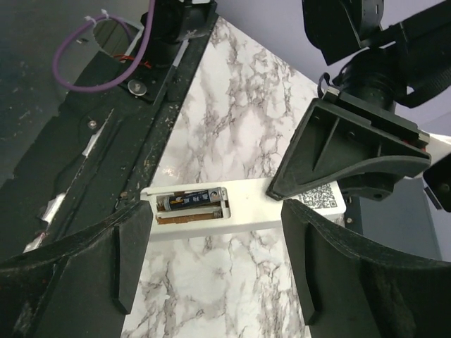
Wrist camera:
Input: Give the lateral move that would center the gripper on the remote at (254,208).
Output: 2.6 centimeters right
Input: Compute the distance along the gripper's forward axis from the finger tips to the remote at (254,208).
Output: about 2.4 centimeters
